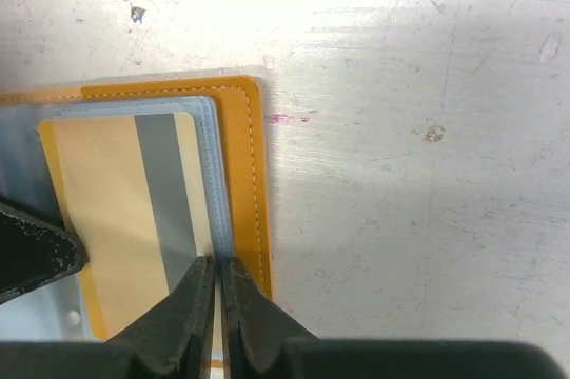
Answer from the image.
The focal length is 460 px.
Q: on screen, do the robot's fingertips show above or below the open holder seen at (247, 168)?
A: Below
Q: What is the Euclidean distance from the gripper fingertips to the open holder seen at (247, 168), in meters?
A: 0.033 meters
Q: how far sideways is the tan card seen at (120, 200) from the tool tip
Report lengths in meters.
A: Left by 0.033 meters
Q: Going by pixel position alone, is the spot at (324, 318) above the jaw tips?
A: No
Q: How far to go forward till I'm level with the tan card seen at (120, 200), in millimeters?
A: 21 millimeters
